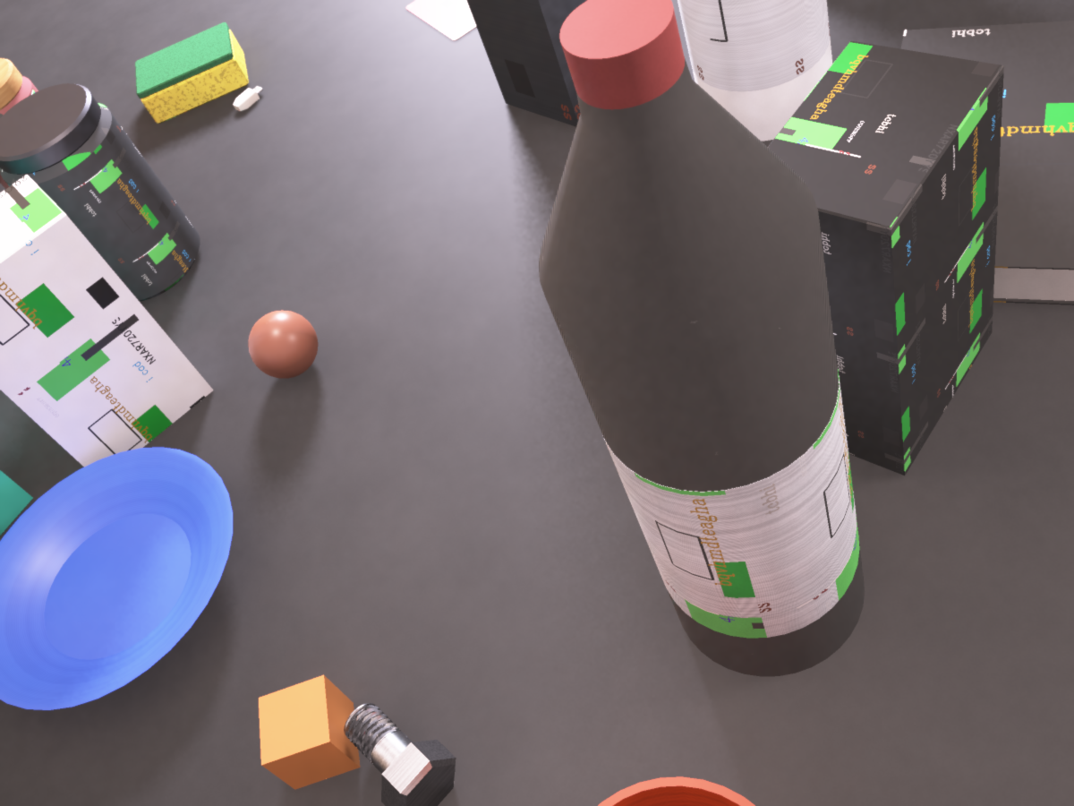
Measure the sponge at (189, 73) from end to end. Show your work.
Physical span ~ 9.5 cm
Opposite edges: (137, 96), (242, 50)
Span in pixels = sqrt((242 - 137)**2 + (96 - 50)**2) = 115 px
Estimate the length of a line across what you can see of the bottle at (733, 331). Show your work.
Physical span ~ 8.3 cm
Opposite edges: (568, 352), (830, 319)
Span in pixels = sqrt((830 - 568)**2 + (352 - 319)**2) = 264 px
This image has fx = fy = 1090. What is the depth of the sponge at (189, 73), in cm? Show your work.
Distance = focal length * physical span / span in pixels = 1090 * 9.5 / 115 = 90.0 cm
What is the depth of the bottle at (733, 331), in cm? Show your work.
Distance = focal length * physical span / span in pixels = 1090 * 8.3 / 264 = 34.3 cm
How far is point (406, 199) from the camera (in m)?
0.774
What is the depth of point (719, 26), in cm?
64.3
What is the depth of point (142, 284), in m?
0.772
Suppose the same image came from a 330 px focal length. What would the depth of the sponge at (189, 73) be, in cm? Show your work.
Distance = focal length * physical span / span in pixels = 330 * 9.5 / 115 = 27.3 cm
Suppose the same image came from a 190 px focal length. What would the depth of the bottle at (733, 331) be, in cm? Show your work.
Distance = focal length * physical span / span in pixels = 190 * 8.3 / 264 = 6.0 cm
